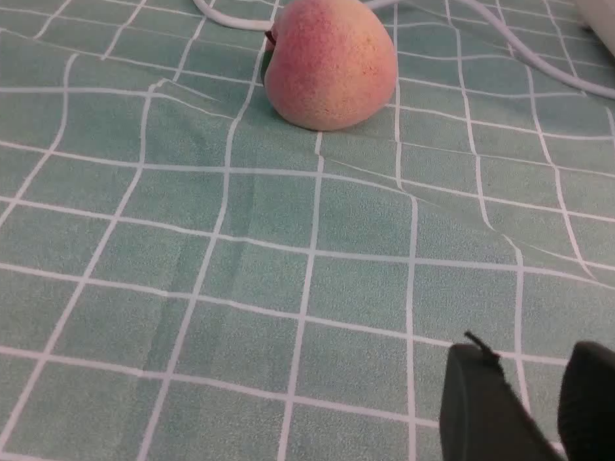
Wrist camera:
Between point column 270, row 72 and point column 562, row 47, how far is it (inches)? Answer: ~11.3 in
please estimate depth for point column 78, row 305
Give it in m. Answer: ~0.238 m
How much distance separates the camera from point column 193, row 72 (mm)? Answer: ~376 mm
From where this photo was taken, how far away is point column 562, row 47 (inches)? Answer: ~19.3 in
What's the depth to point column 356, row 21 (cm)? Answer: ~31.0 cm
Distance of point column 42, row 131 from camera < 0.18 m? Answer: nope
